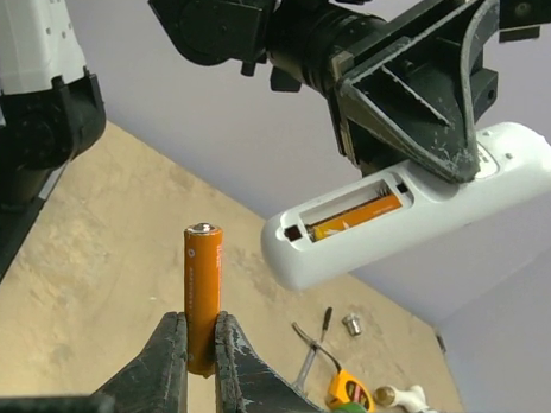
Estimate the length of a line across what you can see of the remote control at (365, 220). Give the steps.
Actual span ~ 14.1 cm
Endpoints: (266, 261), (550, 146)
Apparent span = sqrt((550 - 266)**2 + (261 - 146)**2) = 306 px
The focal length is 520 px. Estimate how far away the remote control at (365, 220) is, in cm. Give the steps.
Distance from the camera = focal length * actual span / apparent span = 520 * 14.1 / 306 = 24.0 cm
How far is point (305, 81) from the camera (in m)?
0.351
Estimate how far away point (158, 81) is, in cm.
73.3
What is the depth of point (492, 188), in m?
0.235
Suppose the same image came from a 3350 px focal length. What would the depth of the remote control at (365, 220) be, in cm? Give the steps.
Distance from the camera = focal length * actual span / apparent span = 3350 * 14.1 / 306 = 154.4 cm
